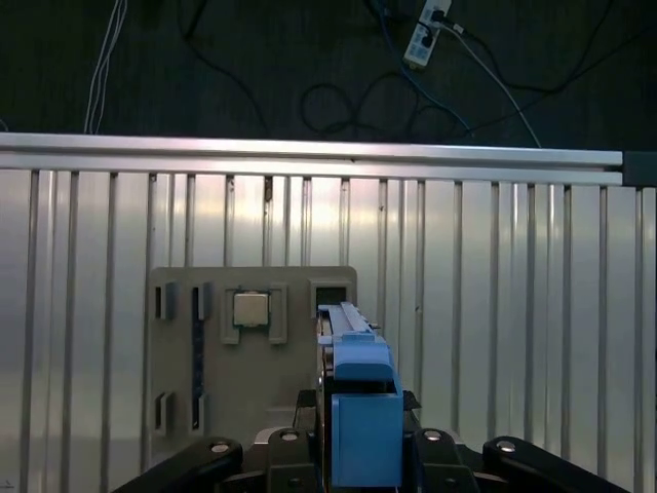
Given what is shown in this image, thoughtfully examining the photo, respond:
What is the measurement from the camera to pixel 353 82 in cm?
127.5

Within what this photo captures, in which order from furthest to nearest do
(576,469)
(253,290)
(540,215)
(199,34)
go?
(199,34) → (540,215) → (253,290) → (576,469)

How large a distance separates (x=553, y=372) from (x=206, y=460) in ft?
1.41

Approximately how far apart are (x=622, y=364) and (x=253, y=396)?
1.283 feet

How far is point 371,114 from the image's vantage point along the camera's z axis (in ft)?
4.19

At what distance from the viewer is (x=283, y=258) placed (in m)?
0.42

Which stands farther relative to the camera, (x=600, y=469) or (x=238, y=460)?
(x=600, y=469)

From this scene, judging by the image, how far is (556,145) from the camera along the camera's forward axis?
130.5 cm

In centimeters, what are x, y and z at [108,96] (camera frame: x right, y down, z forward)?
(-68.0, -48.7, 125.3)

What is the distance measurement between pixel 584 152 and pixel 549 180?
0.161 ft

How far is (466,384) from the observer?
42.3cm

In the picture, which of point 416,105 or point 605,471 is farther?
point 416,105

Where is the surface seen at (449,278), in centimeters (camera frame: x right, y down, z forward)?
(12.8, 2.8, 42.7)

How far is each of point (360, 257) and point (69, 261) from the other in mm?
300

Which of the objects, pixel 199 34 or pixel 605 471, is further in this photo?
pixel 199 34

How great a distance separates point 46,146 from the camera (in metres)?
0.41

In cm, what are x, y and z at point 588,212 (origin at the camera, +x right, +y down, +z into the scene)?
(28.2, -4.4, 43.4)

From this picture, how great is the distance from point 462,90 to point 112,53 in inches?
43.66

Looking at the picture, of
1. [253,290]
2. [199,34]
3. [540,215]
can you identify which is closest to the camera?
[253,290]

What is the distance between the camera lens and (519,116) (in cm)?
130.2

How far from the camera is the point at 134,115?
125.3 centimetres

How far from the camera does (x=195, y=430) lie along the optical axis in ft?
1.26

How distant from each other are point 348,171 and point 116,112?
1124 millimetres
